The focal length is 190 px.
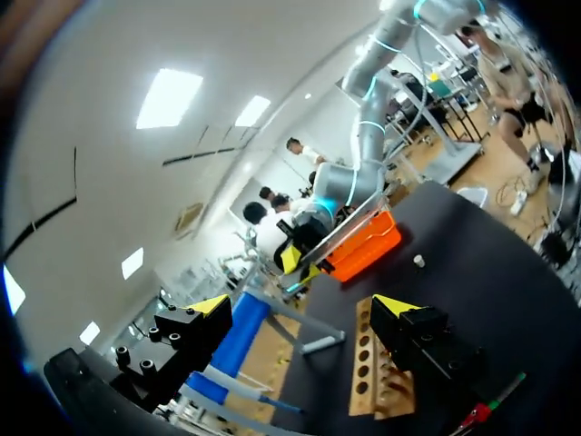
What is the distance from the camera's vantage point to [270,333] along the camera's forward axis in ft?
8.496

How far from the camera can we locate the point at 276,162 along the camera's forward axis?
5.486 metres

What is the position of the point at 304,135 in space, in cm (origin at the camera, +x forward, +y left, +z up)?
(495.2, -12.5, 255.6)

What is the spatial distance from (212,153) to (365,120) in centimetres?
306.2

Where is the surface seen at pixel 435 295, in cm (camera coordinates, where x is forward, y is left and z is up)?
(30.5, -27.6, -13.9)

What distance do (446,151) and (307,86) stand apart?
2907mm

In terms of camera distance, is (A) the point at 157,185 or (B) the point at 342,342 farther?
(A) the point at 157,185

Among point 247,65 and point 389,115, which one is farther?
point 389,115

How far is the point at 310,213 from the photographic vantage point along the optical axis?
0.441 metres

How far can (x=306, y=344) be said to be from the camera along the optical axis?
0.526 metres

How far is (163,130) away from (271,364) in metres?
2.931

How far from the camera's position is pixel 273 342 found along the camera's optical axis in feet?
7.533

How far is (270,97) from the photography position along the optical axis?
283.7 centimetres

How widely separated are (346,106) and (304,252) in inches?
211.20

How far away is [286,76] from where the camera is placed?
2.531m

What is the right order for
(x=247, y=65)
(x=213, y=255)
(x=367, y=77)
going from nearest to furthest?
(x=367, y=77)
(x=247, y=65)
(x=213, y=255)

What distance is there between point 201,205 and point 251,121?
7.555 ft

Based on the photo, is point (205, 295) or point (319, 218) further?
point (205, 295)

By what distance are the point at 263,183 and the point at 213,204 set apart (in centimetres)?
189.9

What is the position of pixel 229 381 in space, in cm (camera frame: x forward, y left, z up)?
(21.8, 11.3, -24.6)

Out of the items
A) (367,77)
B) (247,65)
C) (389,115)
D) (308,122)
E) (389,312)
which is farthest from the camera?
(308,122)

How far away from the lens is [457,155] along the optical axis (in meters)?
1.645

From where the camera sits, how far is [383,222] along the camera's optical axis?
0.659m
